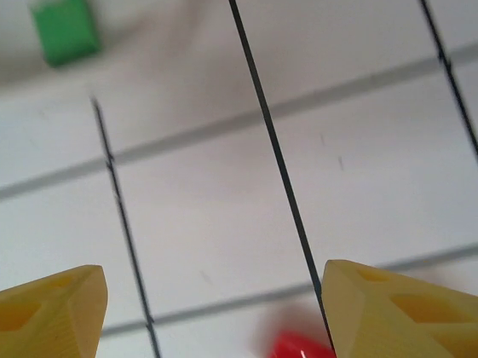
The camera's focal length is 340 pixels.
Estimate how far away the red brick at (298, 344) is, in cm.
18.3
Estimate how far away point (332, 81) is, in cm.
19.0
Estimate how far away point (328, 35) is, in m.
0.192
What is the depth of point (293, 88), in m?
0.193
